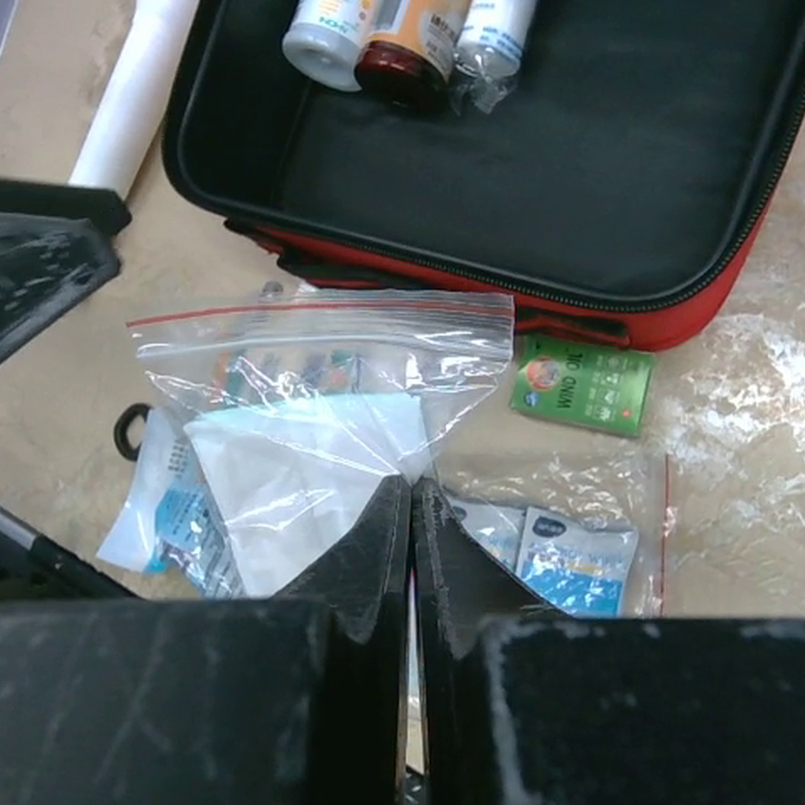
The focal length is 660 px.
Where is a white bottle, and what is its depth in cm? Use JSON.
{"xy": [329, 32], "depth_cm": 31.2}
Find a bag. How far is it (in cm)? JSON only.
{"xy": [604, 202], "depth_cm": 29.9}
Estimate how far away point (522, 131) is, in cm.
31.7
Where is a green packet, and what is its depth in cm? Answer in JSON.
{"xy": [579, 384], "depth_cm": 28.8}
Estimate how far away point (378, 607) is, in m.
0.076
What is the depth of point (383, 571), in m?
0.090
